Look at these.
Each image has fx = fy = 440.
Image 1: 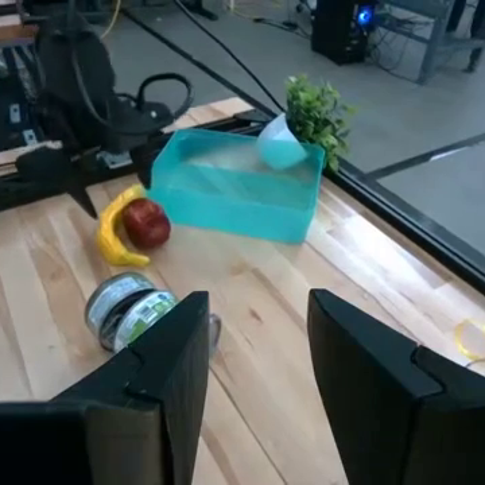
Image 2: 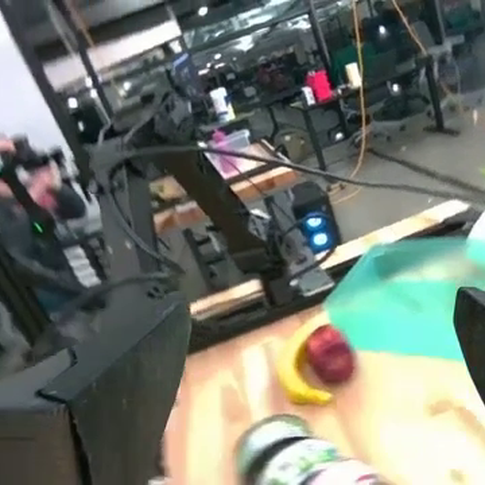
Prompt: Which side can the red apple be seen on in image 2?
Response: right

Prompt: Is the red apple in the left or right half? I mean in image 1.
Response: left

